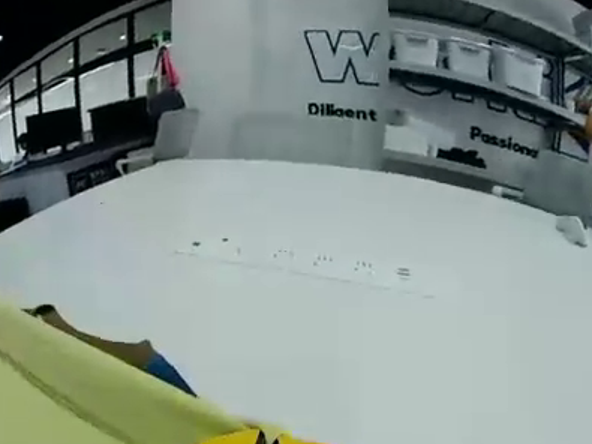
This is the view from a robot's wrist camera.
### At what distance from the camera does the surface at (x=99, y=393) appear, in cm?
11.9 cm.

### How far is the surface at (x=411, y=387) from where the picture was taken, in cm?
16.5 cm.

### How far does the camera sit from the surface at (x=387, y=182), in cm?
72.7 cm.

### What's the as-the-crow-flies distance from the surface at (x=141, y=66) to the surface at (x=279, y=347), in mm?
3826 mm.

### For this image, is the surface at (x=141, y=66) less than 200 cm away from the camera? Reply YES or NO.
NO.

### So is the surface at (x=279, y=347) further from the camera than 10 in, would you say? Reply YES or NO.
NO.

